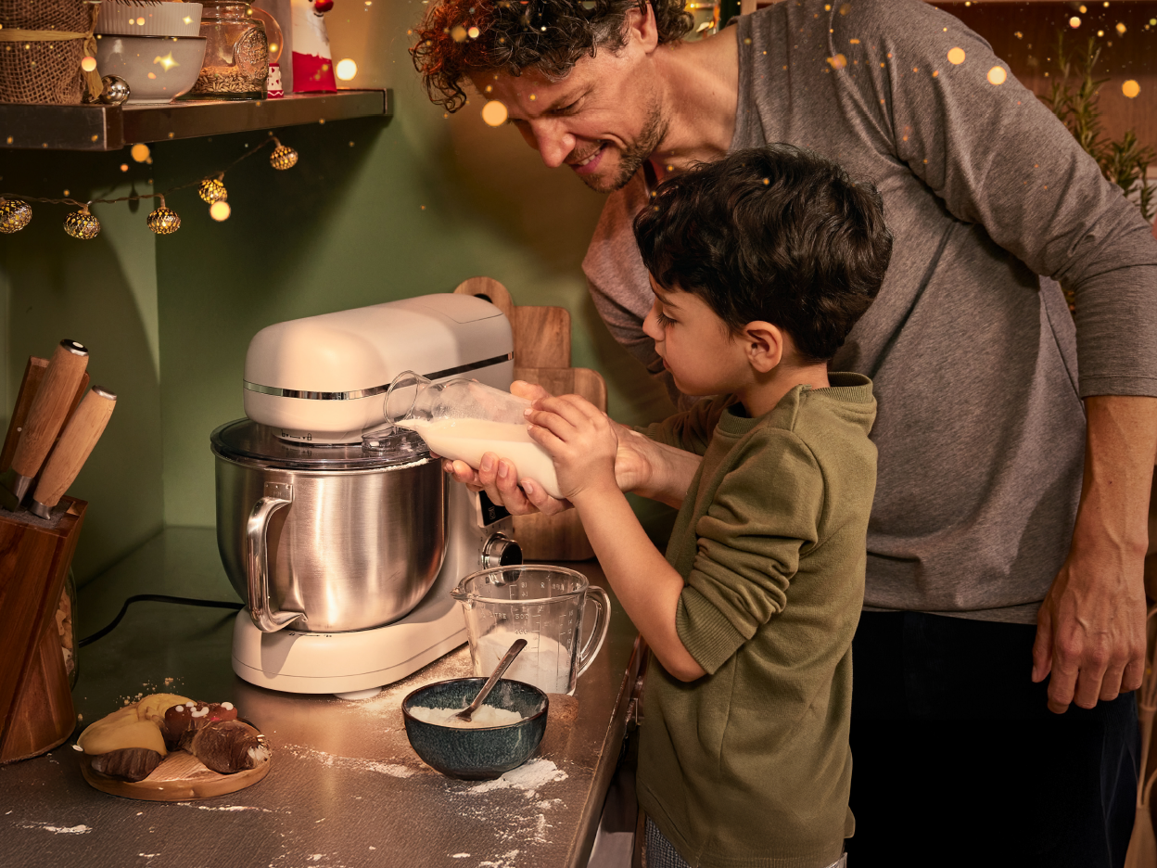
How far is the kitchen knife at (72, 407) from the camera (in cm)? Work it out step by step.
Opposite edges: (87, 372), (61, 434)
Actual size across the view: about 6.2 cm
Size in pixels = sqrt((87 - 61)^2 + (434 - 372)^2) = 67 px
Focal length: about 1060 px
Distance from the camera = focal length * actual size / size in pixels = 1060 * 6.2 / 67 = 98.1 cm
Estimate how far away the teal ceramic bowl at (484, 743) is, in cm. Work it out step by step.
Opposite edges: (404, 722), (546, 722)
Actual size across the view: about 12.1 cm
Size in pixels = 546 - 404 = 142 px
Distance from the camera = focal length * actual size / size in pixels = 1060 * 12.1 / 142 = 90.3 cm
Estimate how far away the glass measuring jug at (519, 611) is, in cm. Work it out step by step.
Opposite edges: (451, 594), (607, 595)
Actual size across the view: about 15.0 cm
Size in pixels = sqrt((607 - 451)^2 + (595 - 594)^2) = 156 px
Distance from the camera = focal length * actual size / size in pixels = 1060 * 15.0 / 156 = 101.9 cm
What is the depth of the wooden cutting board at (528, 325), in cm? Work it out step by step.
Opposite edges: (454, 290), (570, 339)
Actual size across the view: about 18.6 cm
Size in pixels = sqrt((570 - 454)^2 + (339 - 290)^2) = 126 px
Distance from the camera = focal length * actual size / size in pixels = 1060 * 18.6 / 126 = 156.5 cm
